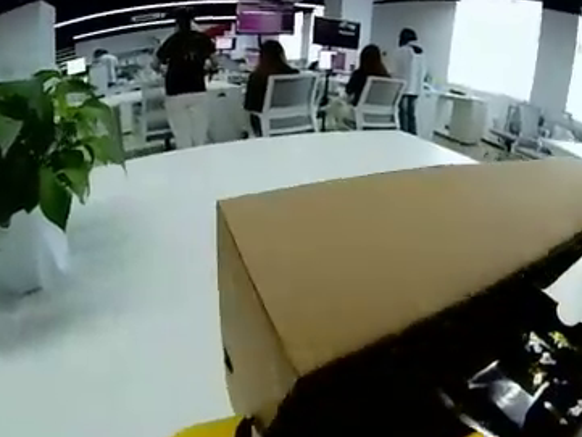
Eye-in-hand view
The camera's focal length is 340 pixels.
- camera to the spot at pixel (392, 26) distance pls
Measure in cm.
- ~584 cm
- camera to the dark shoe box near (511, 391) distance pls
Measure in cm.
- ~19 cm
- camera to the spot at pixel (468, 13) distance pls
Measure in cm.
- ~447 cm
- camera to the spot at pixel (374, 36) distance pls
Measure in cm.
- ~633 cm
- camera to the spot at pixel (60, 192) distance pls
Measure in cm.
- ~32 cm
